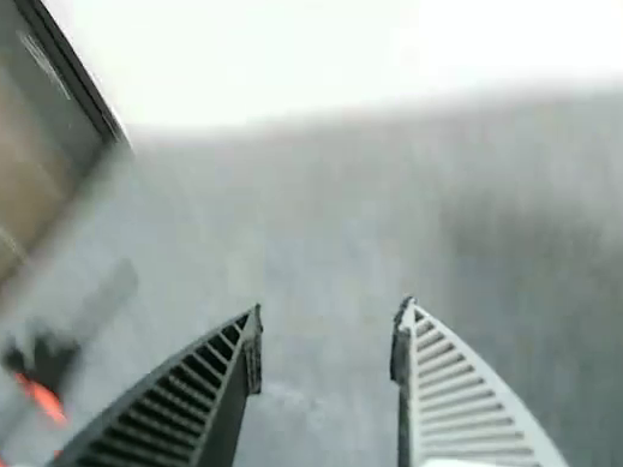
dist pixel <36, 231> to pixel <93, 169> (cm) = 10.9
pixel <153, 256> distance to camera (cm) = 51.7
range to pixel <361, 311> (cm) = 38.4
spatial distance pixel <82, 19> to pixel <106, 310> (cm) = 31.7
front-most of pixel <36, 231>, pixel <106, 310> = pixel <106, 310>
